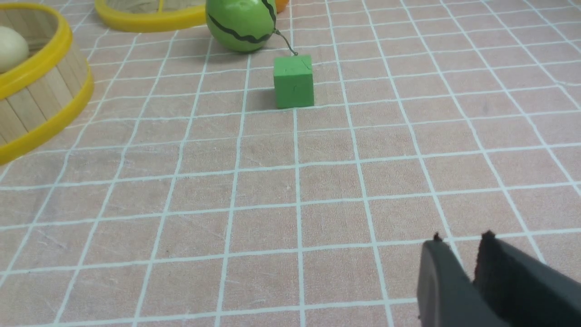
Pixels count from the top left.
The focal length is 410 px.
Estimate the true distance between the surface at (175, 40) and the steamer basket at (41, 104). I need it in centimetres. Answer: 20.4
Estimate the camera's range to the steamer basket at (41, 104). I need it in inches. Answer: 14.9
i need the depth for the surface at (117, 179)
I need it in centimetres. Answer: 34.5
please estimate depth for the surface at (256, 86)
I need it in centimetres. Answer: 43.7
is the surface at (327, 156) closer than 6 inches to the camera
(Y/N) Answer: N.
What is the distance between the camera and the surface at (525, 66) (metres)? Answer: 0.421
